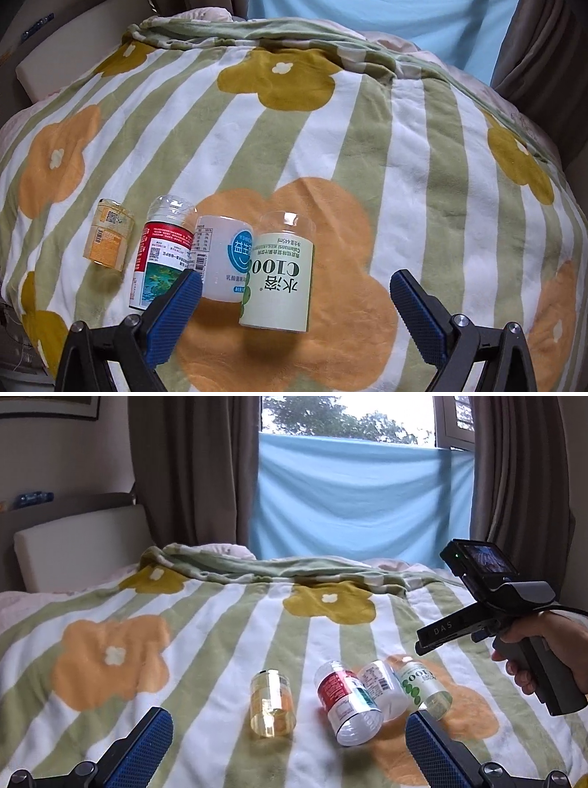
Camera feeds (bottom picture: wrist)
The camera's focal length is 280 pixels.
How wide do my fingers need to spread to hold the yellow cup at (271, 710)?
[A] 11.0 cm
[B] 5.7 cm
[B]
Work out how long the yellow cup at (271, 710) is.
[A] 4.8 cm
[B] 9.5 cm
[B]
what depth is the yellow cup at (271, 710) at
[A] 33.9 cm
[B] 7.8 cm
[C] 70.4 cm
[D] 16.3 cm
[A]
